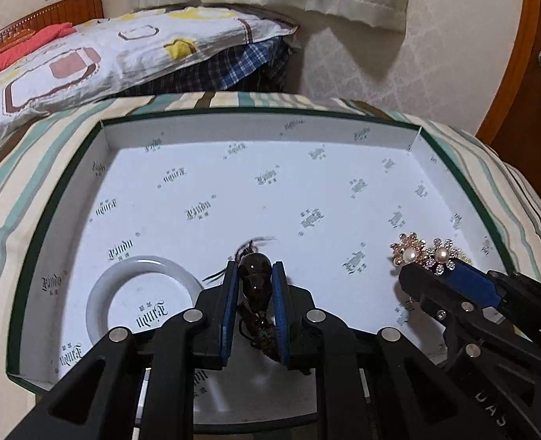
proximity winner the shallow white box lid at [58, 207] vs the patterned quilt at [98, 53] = The shallow white box lid.
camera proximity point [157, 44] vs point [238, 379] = Point [238, 379].
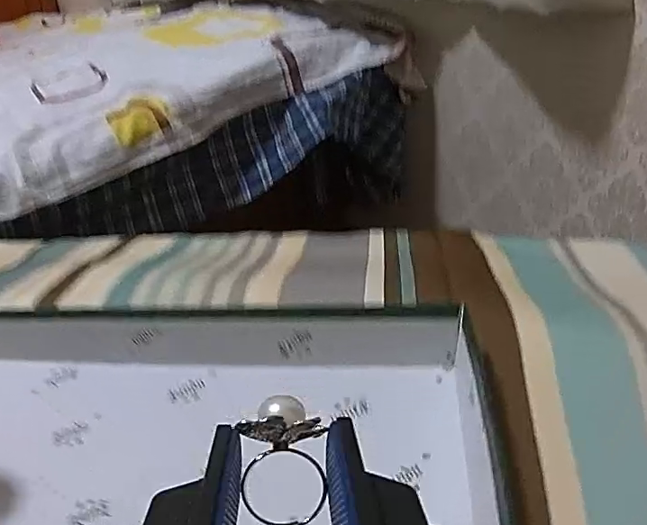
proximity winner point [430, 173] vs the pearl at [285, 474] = The pearl at [285, 474].
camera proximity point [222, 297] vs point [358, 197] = Point [222, 297].
